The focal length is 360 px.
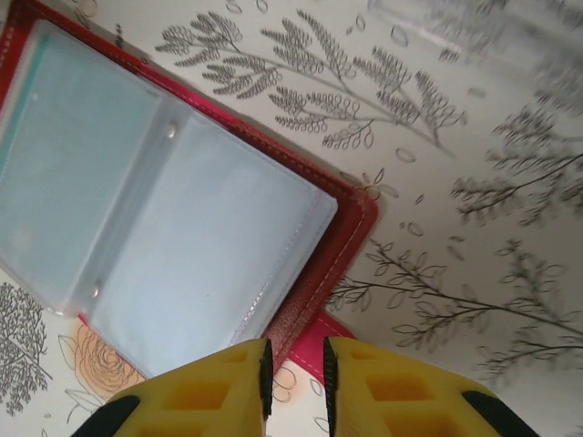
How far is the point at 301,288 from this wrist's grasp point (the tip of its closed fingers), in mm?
31

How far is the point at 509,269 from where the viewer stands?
10.7 cm

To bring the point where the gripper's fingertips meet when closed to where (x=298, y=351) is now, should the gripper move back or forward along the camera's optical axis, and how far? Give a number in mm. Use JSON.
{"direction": "forward", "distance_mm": 31}

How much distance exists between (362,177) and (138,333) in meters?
0.099

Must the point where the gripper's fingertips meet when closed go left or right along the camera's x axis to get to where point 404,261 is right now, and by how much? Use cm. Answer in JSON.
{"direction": "right", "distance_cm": 3.5}

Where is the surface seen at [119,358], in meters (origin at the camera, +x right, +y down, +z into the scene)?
(-0.072, 0.058, 0.146)

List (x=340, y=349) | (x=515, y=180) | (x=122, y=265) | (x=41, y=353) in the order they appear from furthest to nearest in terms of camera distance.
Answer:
(x=41, y=353)
(x=122, y=265)
(x=515, y=180)
(x=340, y=349)

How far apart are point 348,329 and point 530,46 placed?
102mm

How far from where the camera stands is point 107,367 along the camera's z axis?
0.148 m

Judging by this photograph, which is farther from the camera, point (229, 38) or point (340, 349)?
point (229, 38)

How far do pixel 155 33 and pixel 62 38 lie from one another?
3.7cm

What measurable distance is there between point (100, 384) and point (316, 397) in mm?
94

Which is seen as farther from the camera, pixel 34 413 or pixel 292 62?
pixel 34 413

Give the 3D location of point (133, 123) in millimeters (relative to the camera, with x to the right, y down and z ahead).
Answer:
(-57, -34, 125)

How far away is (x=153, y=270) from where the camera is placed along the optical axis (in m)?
0.128

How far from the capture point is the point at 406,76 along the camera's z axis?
0.110 metres

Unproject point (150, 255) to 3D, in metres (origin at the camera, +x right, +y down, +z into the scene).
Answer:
(-0.052, 0.013, 0.128)

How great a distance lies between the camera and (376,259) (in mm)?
117

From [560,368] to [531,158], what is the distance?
0.208ft

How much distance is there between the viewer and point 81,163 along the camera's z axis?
0.131 meters

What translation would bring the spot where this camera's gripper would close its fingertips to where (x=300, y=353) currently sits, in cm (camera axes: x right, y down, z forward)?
(0.1, 1.2, 3.1)

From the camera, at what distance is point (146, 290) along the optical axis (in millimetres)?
129

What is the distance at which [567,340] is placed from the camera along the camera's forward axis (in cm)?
10.4

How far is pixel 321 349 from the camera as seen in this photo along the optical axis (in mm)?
122

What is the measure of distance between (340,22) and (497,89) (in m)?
0.053

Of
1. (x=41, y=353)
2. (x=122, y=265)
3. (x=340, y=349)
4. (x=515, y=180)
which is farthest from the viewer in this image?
(x=41, y=353)
